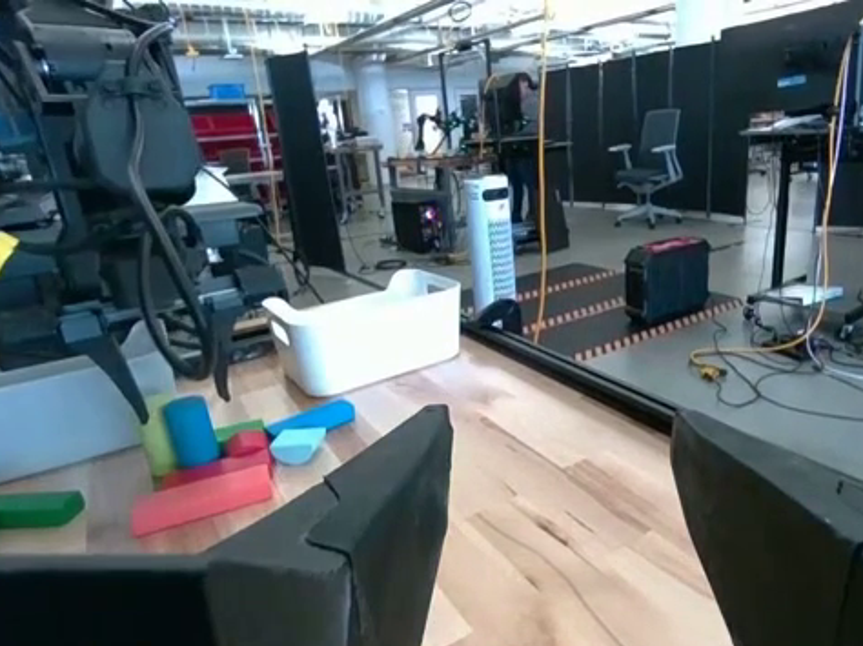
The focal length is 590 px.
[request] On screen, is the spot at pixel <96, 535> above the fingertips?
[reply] no
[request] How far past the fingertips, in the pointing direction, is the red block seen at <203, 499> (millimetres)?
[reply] 251
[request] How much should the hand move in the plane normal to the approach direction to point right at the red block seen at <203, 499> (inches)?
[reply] 9.0 to the left, then 8.0 down
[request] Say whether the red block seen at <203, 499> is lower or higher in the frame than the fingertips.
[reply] lower
